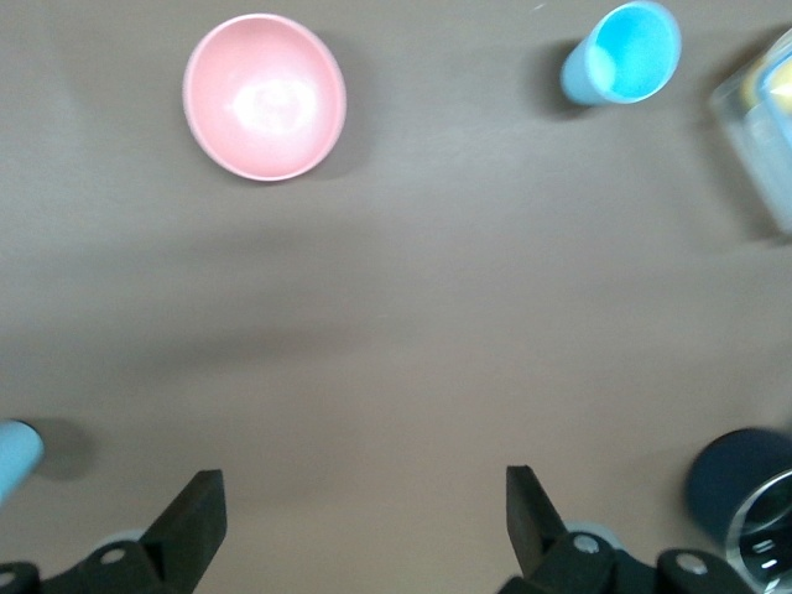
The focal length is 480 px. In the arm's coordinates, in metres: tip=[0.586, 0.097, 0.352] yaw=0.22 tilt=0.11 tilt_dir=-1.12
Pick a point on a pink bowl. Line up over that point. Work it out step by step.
Pink bowl: at (265, 93)
Where the gripper would land: (376, 280)
Offset right in the picture ≈ -0.100 m
Offset up in the picture ≈ 0.182 m
Picture right, in the arm's axes = (cos(yaw), sin(yaw)) = (cos(0.22), sin(0.22)) = (0.976, 0.218)
Picture up, in the arm's axes = (-sin(yaw), cos(yaw)) = (-0.218, 0.976)
Move = offset right × picture right + offset up × picture up = -0.100 × (0.976, 0.218) + 0.182 × (-0.218, 0.976) = (-0.137, 0.156) m
New position = tip + move = (0.586, 0.097) + (-0.137, 0.156) = (0.449, 0.253) m
Length of the move = √((-0.137)² + 0.156²) = 0.208 m
Lined up before the move (within 0.02 m)? 0.208 ≥ 0.02, so no
